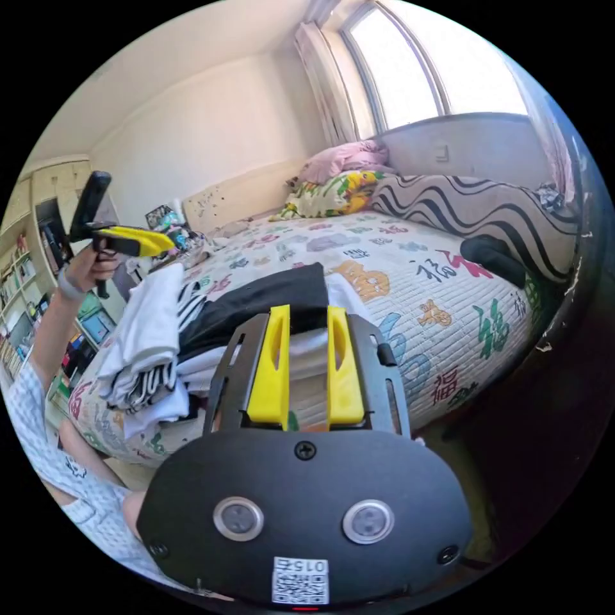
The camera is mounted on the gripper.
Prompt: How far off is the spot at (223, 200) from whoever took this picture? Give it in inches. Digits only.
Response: 90.2

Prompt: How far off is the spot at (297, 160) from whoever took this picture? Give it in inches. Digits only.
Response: 84.4

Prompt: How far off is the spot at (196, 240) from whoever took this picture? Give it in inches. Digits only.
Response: 81.2

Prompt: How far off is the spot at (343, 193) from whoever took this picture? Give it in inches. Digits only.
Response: 44.4

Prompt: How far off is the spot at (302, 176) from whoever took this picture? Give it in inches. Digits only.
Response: 71.3

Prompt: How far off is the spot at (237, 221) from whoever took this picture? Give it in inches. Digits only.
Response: 97.2

